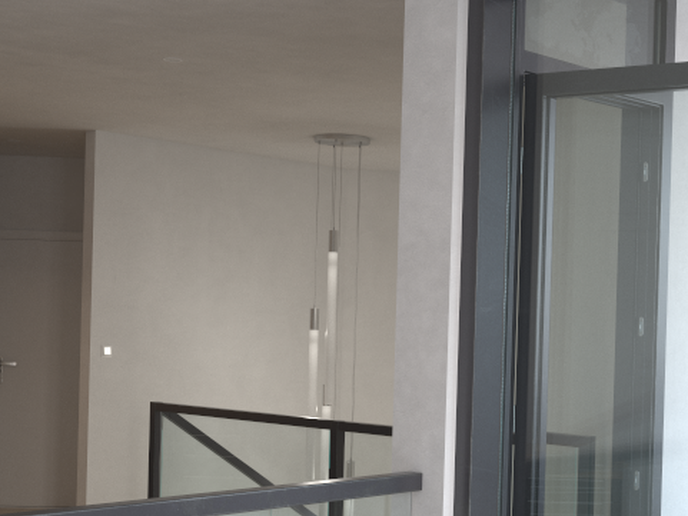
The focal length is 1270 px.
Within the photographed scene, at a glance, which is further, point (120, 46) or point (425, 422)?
point (120, 46)

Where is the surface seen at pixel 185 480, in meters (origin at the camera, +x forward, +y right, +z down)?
(7.40, -0.91, 1.29)

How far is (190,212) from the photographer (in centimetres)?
903

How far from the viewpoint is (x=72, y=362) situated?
32.9 feet

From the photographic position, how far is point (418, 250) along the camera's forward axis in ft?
11.7

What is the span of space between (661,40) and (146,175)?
233 inches

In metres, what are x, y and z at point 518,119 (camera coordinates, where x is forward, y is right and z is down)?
(3.56, 0.49, -0.39)

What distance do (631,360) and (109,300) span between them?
18.9ft

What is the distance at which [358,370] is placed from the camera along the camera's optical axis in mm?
10007

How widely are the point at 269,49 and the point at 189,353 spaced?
3.71m

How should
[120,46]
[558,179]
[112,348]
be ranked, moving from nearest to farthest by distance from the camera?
[558,179], [120,46], [112,348]

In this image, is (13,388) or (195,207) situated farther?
(13,388)

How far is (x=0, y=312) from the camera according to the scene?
33.0ft

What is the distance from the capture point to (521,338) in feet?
11.5

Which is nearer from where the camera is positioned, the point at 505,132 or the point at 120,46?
the point at 505,132

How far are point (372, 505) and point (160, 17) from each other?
256cm

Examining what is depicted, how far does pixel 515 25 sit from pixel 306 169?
6.24m

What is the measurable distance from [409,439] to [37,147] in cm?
661

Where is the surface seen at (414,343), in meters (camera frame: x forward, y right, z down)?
(3.57, 0.20, 0.24)

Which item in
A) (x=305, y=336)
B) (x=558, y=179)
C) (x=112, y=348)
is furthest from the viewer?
(x=305, y=336)

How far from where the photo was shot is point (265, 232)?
31.1 ft

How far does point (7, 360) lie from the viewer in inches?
396

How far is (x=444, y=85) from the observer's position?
3545mm
